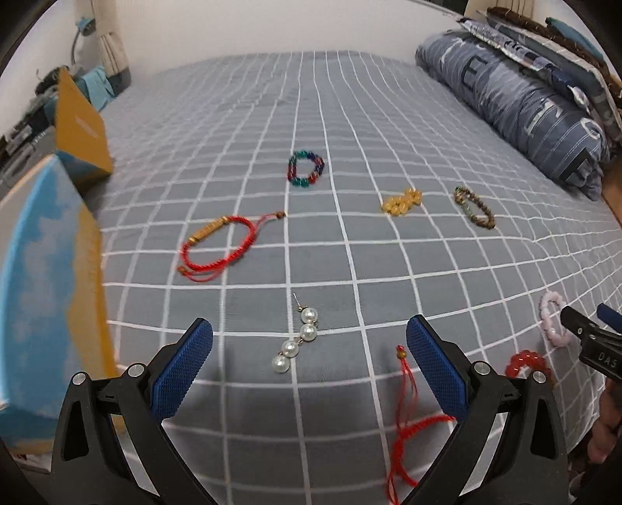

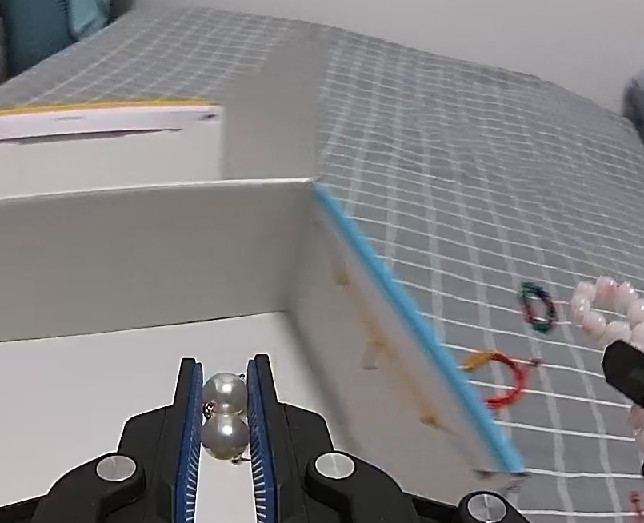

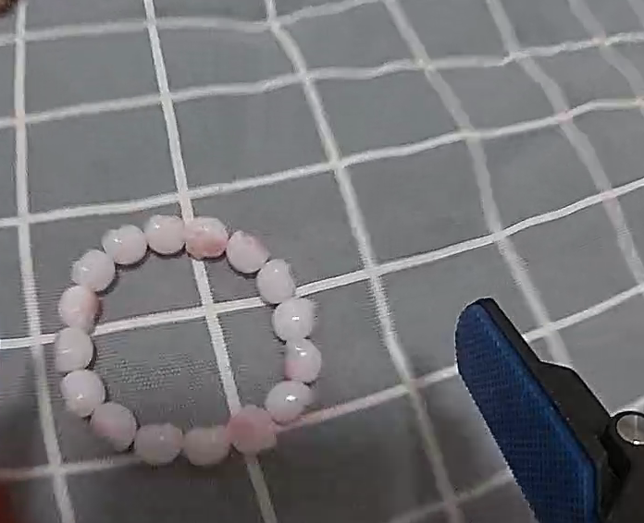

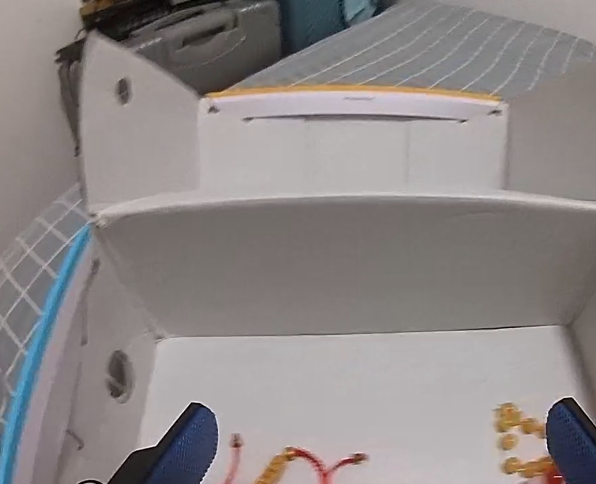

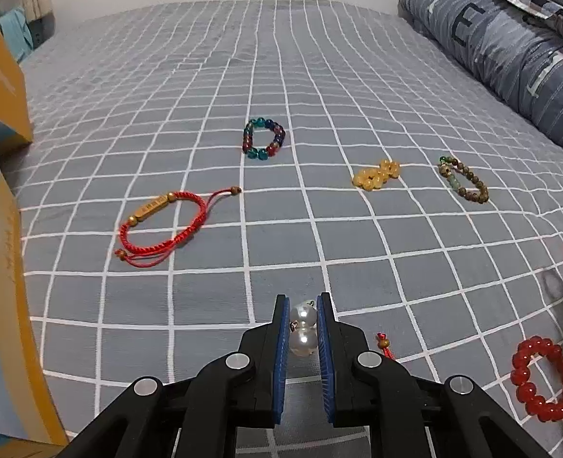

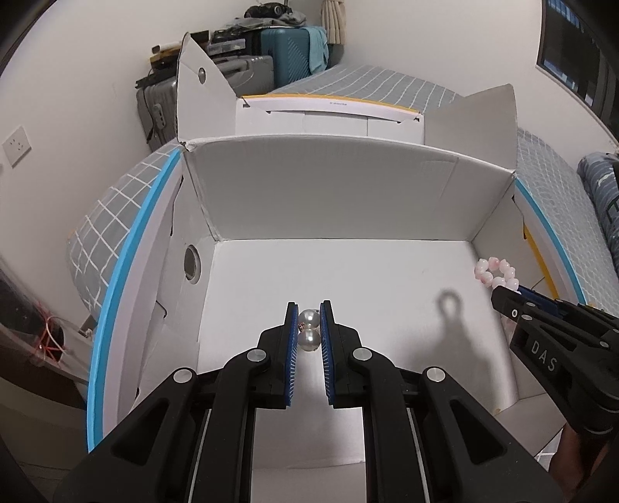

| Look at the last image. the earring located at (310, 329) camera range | 116 millimeters |
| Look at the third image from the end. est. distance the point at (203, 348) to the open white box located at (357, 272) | 131 millimeters |
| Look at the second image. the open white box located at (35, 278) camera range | 281 millimeters |
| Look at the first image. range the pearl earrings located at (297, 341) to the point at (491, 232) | 247 millimeters |
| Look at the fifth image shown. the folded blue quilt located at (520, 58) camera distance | 438 millimeters |
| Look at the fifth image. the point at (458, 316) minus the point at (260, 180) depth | -78 millimeters |
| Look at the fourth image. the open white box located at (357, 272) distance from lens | 244 millimeters |
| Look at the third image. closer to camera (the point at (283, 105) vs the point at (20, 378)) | the point at (20, 378) |
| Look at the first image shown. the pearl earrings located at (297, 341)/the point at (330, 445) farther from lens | the pearl earrings located at (297, 341) |
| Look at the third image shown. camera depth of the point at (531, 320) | 173 millimeters |
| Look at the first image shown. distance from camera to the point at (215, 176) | 269 millimeters |
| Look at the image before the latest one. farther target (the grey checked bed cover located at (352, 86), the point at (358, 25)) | the point at (358, 25) |
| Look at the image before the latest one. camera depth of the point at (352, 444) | 119 millimeters |
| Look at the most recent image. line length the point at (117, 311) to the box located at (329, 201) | 187 millimeters |
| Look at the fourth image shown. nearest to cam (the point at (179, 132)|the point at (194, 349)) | the point at (194, 349) |
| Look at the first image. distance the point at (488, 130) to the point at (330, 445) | 835 millimeters |
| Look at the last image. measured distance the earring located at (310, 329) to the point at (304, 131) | 346 millimeters |
